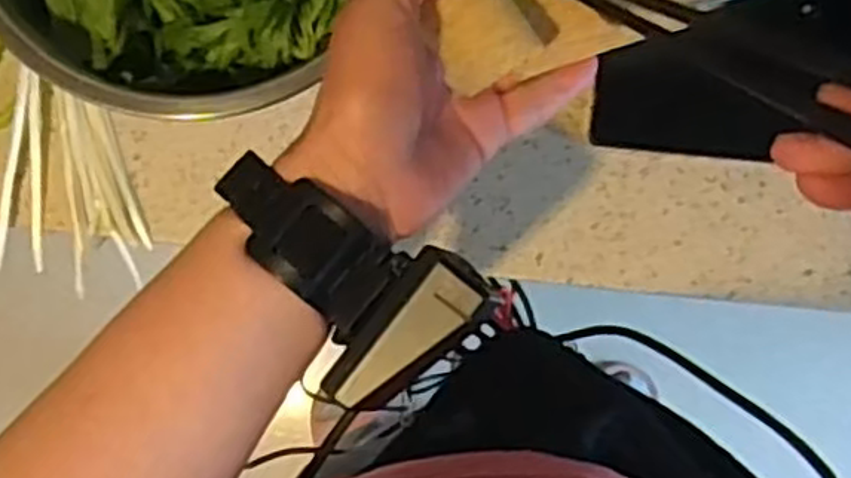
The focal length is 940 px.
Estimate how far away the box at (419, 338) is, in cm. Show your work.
Edge pixels: (471, 266), (339, 410)
Real size ≈ 7.2 cm
Size in pixels = √((471 − 339)² + (410 − 266)²) = 195 px
Distance from the camera = focal length × real size / size in pixels = 940 × 7.2 / 195 = 34.7 cm
